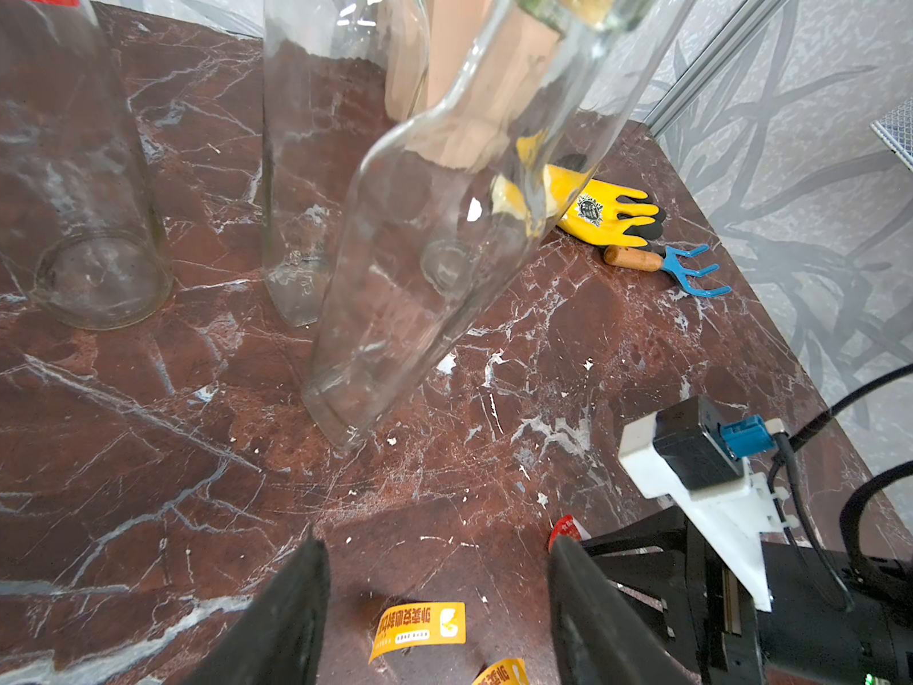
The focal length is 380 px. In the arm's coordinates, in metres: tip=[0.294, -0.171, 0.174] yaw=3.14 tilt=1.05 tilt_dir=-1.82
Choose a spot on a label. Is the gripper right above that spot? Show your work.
Label: pixel (433, 621)
Spot straight below the gripper: (327, 573)
Error right in the picture ≈ 0.067 m
Error up in the picture ≈ -0.024 m
Picture right, in the arm's axes = (cos(yaw), sin(yaw)) = (cos(3.14), sin(3.14)) = (-1.000, 0.002)
Picture up, in the arm's axes = (-sin(yaw), cos(yaw)) = (-0.002, -1.000)
Move = error right · picture right + error up · picture up = 0.067 · (-1.000, 0.002) + (-0.024) · (-0.002, -1.000) = (-0.067, 0.024) m
Target = tip + move = (0.294, -0.171) + (-0.067, 0.024) = (0.227, -0.147) m
Length of the move = √((-0.067)² + 0.024²) = 0.071 m
Lined up (within 0.02 m)? 0.071 ≥ 0.02, so no
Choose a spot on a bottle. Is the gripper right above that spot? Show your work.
Bottle: pixel (14, 129)
Spot straight below the gripper: (327, 573)
Error right in the picture ≈ -0.147 m
Error up in the picture ≈ 0.124 m
Picture right, in the arm's axes = (cos(yaw), sin(yaw)) = (cos(3.14), sin(3.14)) = (-1.000, 0.002)
Picture up, in the arm's axes = (-sin(yaw), cos(yaw)) = (-0.002, -1.000)
Move = error right · picture right + error up · picture up = -0.147 · (-1.000, 0.002) + 0.124 · (-0.002, -1.000) = (0.147, -0.124) m
Target = tip + move = (0.294, -0.171) + (0.147, -0.124) = (0.441, -0.295) m
Length of the move = √(0.147² + (-0.124)²) = 0.192 m
Lined up (within 0.02 m)? 0.192 ≥ 0.02, so no
